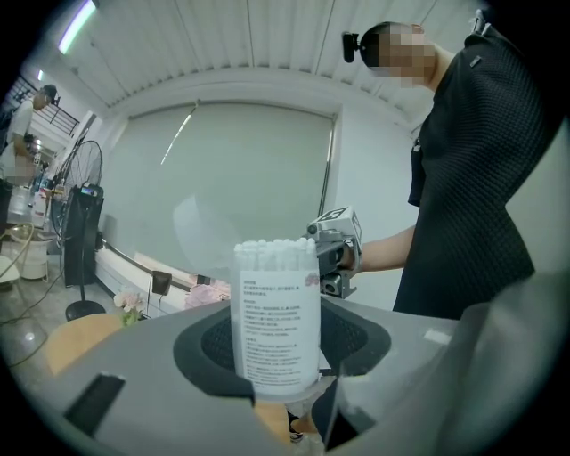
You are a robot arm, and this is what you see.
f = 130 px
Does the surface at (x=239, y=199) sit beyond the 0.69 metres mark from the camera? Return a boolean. true
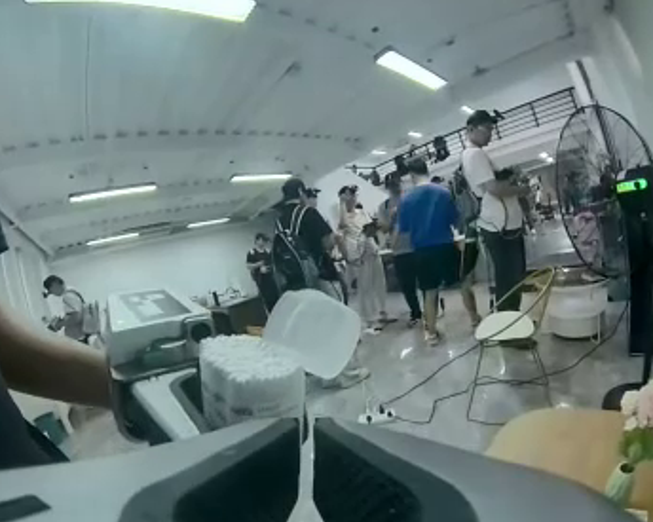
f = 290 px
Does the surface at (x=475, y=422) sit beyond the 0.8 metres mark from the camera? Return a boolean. true
